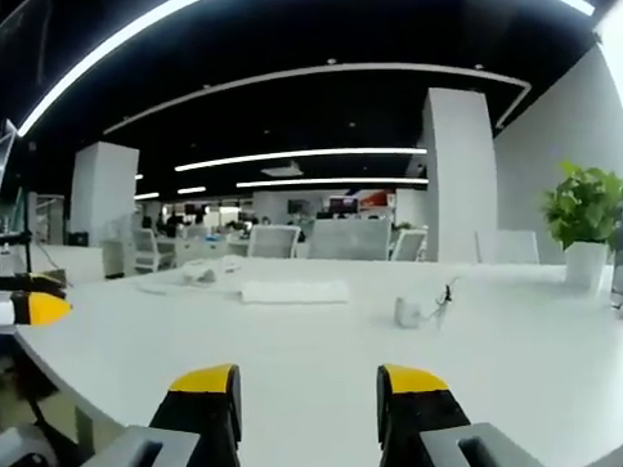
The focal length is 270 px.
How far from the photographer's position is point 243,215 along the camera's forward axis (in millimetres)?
4627

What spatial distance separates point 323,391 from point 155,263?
3.338m

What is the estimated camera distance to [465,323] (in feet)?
1.212

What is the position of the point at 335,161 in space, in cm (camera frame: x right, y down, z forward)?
(40.2, -122.6, 450.8)

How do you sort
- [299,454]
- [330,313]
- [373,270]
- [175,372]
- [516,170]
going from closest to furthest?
[299,454] → [175,372] → [330,313] → [373,270] → [516,170]

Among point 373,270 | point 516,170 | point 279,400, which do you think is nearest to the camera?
point 279,400

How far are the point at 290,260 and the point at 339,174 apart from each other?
11.535 feet

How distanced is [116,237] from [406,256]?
4357 mm

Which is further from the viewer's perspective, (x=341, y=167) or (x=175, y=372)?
(x=341, y=167)

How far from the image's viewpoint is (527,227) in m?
2.256

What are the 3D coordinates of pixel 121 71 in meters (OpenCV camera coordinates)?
(-2.218, -1.971, 2.206)

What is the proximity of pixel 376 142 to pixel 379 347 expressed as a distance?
4.272 m

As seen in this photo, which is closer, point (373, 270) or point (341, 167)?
point (373, 270)

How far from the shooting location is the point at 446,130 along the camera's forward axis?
265.3cm

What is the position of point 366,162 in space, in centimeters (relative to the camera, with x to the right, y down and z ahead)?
(92.7, -121.2, 447.6)

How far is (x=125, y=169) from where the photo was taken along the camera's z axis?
3.935 m

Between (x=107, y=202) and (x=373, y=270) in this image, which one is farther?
(x=107, y=202)

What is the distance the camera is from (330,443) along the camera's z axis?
0.141 metres

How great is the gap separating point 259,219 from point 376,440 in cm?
470.6

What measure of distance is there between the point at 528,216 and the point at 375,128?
8.226 feet

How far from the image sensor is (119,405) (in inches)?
5.73

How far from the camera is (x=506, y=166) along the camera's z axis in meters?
2.660

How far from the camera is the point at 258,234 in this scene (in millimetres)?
2113
